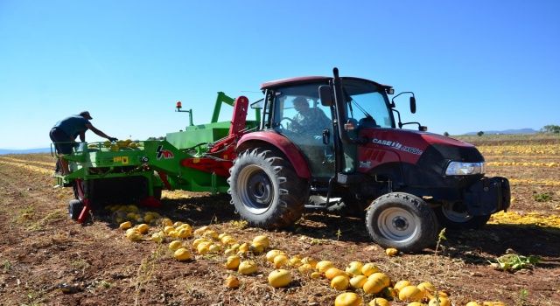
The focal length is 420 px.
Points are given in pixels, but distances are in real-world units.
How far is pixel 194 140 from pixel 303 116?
371cm

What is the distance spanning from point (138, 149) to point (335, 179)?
13.0ft

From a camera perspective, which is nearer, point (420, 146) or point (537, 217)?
point (420, 146)

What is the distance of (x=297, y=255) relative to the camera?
4.36m

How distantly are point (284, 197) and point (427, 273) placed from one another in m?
2.20

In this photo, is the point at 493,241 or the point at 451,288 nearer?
the point at 451,288

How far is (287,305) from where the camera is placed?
128 inches

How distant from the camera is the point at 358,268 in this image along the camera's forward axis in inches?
147

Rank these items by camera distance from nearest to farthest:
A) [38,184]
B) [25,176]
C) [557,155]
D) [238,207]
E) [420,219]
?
[420,219] → [238,207] → [38,184] → [25,176] → [557,155]

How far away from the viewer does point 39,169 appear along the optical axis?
22734 mm

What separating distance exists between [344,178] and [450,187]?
1244mm

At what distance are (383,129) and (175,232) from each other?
3075mm

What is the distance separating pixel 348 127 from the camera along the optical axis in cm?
509

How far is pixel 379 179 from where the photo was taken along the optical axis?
5379mm

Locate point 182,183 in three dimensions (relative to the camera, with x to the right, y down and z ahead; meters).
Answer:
(-1.83, 0.57, 7.82)

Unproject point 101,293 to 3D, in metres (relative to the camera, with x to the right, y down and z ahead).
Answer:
(-1.55, 1.23, 3.63)

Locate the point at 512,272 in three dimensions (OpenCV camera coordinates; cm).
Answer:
(228, 117, 407)

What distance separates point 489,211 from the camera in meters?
4.74

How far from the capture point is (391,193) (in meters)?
4.73

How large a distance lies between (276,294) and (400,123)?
3.71 metres

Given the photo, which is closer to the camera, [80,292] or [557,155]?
[80,292]

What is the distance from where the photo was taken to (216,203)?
8.61 m

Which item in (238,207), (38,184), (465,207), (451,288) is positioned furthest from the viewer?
(38,184)
